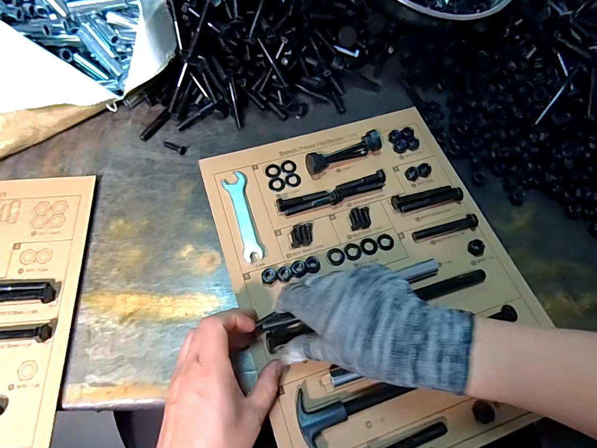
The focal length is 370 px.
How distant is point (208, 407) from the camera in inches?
10.59

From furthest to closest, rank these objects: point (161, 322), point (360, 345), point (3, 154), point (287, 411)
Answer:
point (3, 154)
point (161, 322)
point (287, 411)
point (360, 345)

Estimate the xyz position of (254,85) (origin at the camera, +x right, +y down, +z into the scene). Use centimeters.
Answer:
(-5.7, -17.8, 47.4)

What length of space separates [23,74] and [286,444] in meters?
0.466

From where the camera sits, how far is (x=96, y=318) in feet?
1.222

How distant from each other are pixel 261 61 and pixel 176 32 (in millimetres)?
105

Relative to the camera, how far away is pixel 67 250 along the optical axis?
39.8cm

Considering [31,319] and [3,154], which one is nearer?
[31,319]

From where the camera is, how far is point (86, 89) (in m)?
0.427

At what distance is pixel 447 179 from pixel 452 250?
0.093 meters

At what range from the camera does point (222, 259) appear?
40.5 centimetres

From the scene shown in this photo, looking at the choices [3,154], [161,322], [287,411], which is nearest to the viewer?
[287,411]

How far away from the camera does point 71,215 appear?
1.355ft

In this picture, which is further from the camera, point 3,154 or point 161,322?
point 3,154

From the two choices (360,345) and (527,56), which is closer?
(360,345)

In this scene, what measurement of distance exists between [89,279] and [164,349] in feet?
0.371

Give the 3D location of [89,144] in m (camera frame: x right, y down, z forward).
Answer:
(-0.261, -0.100, 0.462)

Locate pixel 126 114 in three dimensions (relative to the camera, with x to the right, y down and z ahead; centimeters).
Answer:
(-22.6, -14.3, 48.3)

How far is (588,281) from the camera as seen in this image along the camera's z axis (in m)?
0.406

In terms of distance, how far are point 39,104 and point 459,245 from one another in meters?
0.501

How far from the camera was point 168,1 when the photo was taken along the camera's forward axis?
423mm

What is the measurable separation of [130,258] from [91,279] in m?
0.042

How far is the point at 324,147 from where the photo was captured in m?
0.475
